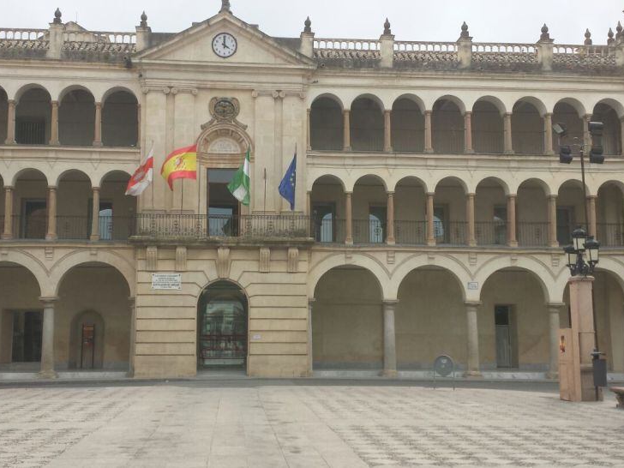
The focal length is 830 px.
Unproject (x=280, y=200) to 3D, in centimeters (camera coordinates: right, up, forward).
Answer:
(-125, 134, 3282)

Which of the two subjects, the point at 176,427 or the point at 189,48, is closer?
the point at 176,427

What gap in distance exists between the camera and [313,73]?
33.8 metres

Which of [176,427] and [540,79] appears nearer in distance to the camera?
[176,427]

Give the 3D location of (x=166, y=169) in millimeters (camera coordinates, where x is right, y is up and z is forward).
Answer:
(-5368, 2391, 30369)

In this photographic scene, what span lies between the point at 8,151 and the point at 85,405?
52.5 feet

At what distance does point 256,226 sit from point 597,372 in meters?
15.0

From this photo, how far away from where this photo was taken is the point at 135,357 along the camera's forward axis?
31.0 m

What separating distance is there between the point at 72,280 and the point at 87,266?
3.07ft

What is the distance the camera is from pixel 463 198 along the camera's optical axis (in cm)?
3623

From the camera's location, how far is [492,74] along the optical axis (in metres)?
34.7

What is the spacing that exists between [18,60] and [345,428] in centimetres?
2354

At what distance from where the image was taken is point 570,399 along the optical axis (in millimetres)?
22170

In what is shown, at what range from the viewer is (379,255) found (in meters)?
33.4

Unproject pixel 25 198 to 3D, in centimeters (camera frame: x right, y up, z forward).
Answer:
(-1212, 150, 3449)

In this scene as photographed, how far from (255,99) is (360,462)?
23593 mm

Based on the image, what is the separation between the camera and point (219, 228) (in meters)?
33.2

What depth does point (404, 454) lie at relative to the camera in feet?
40.4

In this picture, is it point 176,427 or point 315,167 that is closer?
point 176,427

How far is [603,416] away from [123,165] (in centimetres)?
2100

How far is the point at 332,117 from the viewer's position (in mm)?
36043
